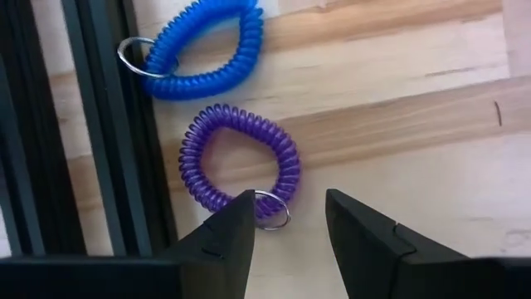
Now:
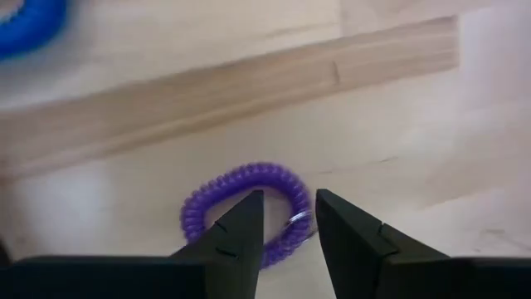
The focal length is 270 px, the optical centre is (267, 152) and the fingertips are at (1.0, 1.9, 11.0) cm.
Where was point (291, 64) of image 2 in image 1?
[445, 104]
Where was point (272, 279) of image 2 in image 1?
out of view
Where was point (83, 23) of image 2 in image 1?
[263, 72]
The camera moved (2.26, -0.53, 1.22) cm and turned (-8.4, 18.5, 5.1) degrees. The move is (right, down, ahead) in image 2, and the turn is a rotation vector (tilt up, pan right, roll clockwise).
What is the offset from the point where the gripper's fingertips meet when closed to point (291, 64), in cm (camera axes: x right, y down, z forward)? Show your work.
Same point in image 1: (445, 104)
Lens distortion: small
Corrected for the turn = (445, 104) rotated by (8.4, -18.5, -5.1) degrees = (337, 61)
Shift in x = 337 − 291 = 46 px
Pixels from centre = 337 − 267 = 70 px
Depth = (focal length × move right − pixels from centre × move ahead) / shift = (270 × 2.26 − 70 × 1.22) / 46 = (610.2 − 85.4) / 46 = 524.8 / 46 = 11.4 cm
Right of the camera = (x − centre x) × depth / focal length = (291 − 267) × 11.4 / 270 = 1.0 cm
Down from the camera = (y − centre y) × depth / focal length = (64 − 152) × 11.4 / 270 = -3.7 cm
Offset = (right, down, depth) − fingertips = (1.0, -3.7, 11.4) − (1.0, 1.9, 11.0) = (0.0, -5.6, 0.4) cm
Would the fingertips close on that exact spot? no
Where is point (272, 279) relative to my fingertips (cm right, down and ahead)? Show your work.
Same point in image 1: out of view, so can't triangulate
Depth ≈ 12.8 cm
Right of the camera = (x − centre x) × depth / focal length = (272 − 267) × 12.8 / 270 = 0.2 cm
Down from the camera = (y − centre y) × depth / focal length = (279 − 152) × 12.8 / 270 = 6.0 cm
Offset = (right, down, depth) − fingertips = (0.2, 6.0, 12.8) − (1.0, 1.9, 11.0) = (-0.8, 4.1, 1.8) cm
Would the fingertips close on that exact spot? no
